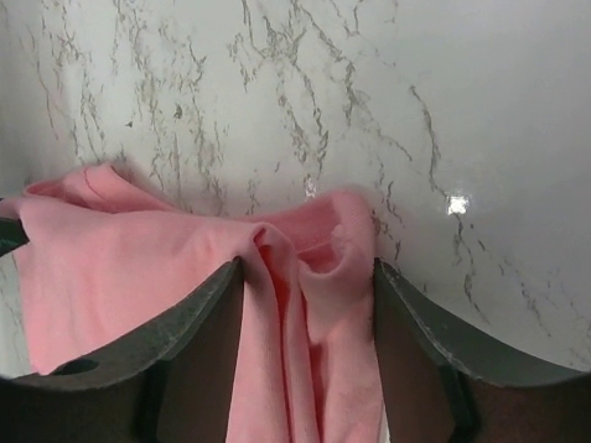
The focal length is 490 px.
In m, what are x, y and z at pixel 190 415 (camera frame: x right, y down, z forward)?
(-0.018, 0.034, 0.087)

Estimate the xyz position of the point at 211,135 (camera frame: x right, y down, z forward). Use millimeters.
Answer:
(-34, -35, 195)

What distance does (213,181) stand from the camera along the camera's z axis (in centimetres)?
19.8

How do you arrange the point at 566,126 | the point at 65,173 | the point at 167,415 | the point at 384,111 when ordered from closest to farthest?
the point at 167,415 → the point at 566,126 → the point at 384,111 → the point at 65,173

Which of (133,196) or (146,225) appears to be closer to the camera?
(146,225)

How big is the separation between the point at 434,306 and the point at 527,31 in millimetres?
72

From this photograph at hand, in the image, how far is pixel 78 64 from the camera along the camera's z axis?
0.251m

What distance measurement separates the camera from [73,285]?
0.746 feet

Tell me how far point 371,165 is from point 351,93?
0.077 feet

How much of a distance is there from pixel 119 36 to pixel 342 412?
19.0 centimetres

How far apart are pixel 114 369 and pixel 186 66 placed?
5.98 inches

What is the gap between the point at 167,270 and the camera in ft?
0.602

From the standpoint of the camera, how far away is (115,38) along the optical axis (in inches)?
8.94

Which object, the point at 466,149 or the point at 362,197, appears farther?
the point at 362,197

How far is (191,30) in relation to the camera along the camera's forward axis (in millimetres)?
193

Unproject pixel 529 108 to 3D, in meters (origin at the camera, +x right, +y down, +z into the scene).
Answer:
(0.059, -0.028, 0.118)

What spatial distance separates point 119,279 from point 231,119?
0.081 metres

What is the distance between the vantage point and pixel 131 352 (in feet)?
0.276

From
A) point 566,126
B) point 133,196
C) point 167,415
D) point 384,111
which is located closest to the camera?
point 167,415

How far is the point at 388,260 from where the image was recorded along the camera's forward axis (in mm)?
151

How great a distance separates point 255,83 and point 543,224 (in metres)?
0.108

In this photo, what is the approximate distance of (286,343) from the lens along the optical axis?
0.518ft

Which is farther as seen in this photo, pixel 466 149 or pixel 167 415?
pixel 466 149
